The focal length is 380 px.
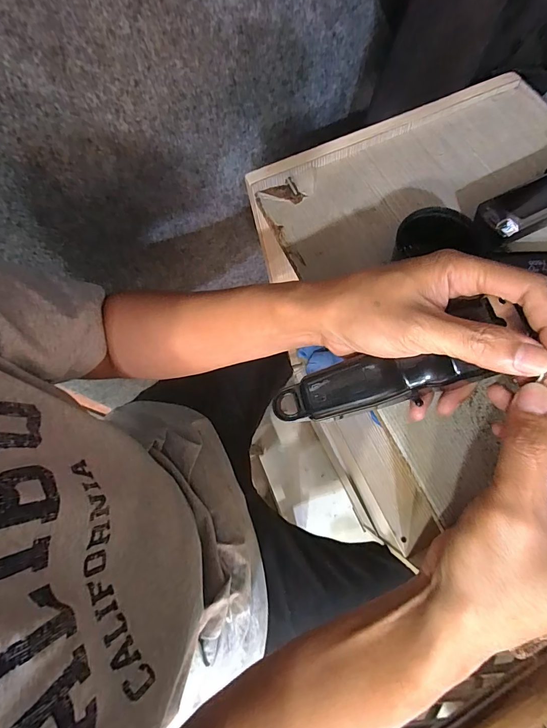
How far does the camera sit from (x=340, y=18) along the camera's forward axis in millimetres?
362

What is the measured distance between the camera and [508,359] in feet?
0.593

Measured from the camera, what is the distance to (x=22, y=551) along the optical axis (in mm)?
249

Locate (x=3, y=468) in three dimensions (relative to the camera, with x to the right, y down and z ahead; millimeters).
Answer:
(-161, 63, 255)

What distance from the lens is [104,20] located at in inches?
11.96

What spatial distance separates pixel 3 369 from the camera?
0.282 m

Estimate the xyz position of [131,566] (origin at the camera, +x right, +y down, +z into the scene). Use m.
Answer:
(-0.115, 0.170, 0.344)

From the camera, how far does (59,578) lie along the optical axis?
0.888ft

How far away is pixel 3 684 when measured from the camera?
20.0cm

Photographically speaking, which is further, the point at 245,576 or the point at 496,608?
the point at 245,576

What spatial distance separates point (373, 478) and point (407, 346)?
13.92 inches

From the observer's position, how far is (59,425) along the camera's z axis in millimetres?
320

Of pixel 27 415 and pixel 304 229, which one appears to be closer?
pixel 27 415

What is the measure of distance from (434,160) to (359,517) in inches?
36.91

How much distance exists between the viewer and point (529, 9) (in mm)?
281

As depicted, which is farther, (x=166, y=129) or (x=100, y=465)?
(x=166, y=129)

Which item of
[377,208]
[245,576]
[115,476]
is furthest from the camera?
[245,576]

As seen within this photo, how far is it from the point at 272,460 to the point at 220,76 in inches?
38.03

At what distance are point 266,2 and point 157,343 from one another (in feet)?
1.051

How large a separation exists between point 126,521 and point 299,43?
0.491m

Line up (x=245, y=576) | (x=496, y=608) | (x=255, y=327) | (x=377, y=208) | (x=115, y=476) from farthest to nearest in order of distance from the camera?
(x=245, y=576) > (x=115, y=476) > (x=377, y=208) > (x=255, y=327) > (x=496, y=608)

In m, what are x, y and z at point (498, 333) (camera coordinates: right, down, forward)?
(0.118, -0.016, 0.182)

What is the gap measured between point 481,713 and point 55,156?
0.917 meters
